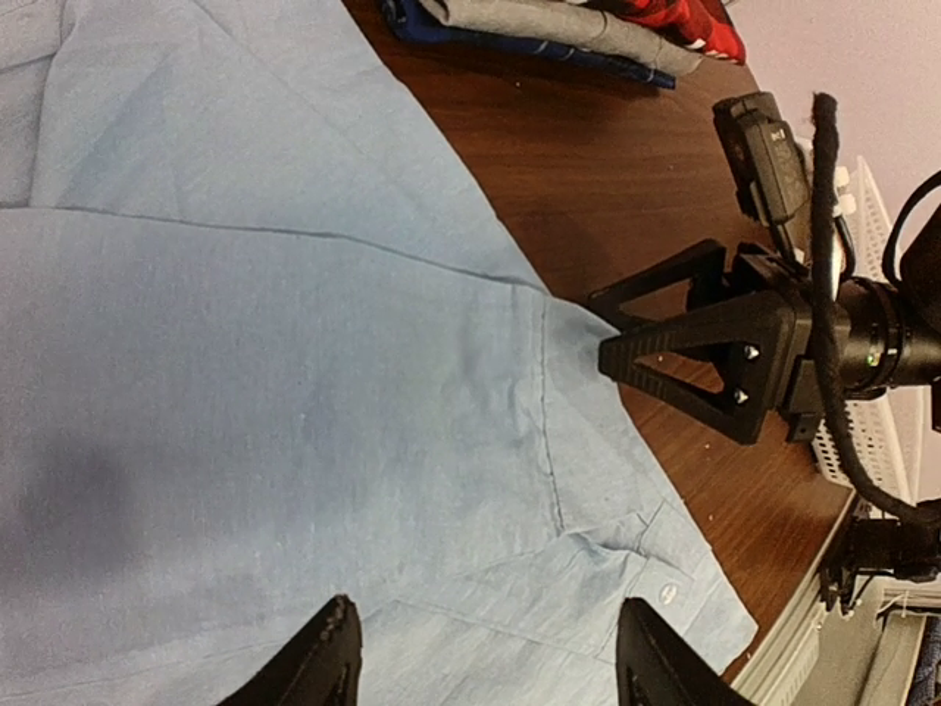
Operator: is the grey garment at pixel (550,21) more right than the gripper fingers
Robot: Yes.
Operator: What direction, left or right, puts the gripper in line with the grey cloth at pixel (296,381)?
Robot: Left.
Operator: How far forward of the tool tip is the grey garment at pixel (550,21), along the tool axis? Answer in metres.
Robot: 0.210 metres.
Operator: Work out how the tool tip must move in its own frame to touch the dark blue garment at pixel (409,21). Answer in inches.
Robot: 1.6 inches left, then 6.3 inches up, then 7.8 inches forward.
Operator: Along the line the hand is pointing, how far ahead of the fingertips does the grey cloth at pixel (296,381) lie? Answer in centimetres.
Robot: 8.5 centimetres.
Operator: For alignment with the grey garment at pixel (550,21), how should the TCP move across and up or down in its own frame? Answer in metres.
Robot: 0.033 metres right, then 0.164 metres up.
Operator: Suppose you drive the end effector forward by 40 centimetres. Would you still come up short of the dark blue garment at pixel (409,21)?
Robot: No.
